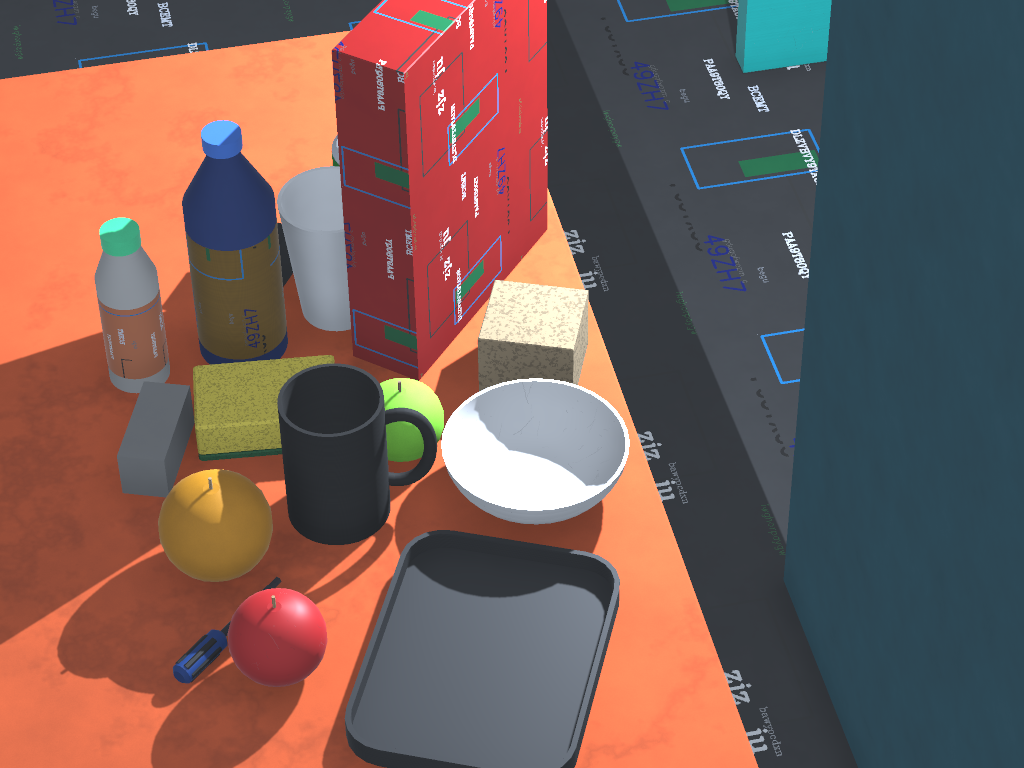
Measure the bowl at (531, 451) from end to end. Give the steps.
Physical size: about 13.8 cm
Opposite edges: (442, 451), (628, 451)
Apparent size = 628 - 442 = 186 px
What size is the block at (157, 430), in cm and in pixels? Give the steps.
Physical size: about 9.1 cm
Opposite edges: (137, 494), (173, 384)
Apparent size = sqrt((173 - 137)^2 + (494 - 384)^2) = 116 px
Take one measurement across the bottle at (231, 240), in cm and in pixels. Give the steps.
Physical size: about 6.9 cm
Opposite edges: (187, 245), (277, 236)
Apparent size = sqrt((277 - 187)^2 + (245 - 236)^2) = 90 px
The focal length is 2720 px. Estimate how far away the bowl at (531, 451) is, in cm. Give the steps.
Distance from the camera = focal length * physical size / apparent size = 2720 * 13.8 / 186 = 201.8 cm
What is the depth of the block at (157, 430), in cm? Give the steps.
Distance from the camera = focal length * physical size / apparent size = 2720 * 9.1 / 116 = 213.4 cm
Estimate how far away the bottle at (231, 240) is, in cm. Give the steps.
Distance from the camera = focal length * physical size / apparent size = 2720 * 6.9 / 90 = 208.5 cm
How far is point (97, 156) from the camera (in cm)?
233.3
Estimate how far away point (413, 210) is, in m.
2.01
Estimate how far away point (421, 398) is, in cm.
202.9
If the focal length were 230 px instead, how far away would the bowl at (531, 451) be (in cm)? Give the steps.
Distance from the camera = focal length * physical size / apparent size = 230 * 13.8 / 186 = 17.1 cm
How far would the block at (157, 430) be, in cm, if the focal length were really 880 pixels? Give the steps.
Distance from the camera = focal length * physical size / apparent size = 880 * 9.1 / 116 = 69.0 cm
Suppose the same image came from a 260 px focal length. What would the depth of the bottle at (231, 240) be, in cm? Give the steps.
Distance from the camera = focal length * physical size / apparent size = 260 * 6.9 / 90 = 19.9 cm
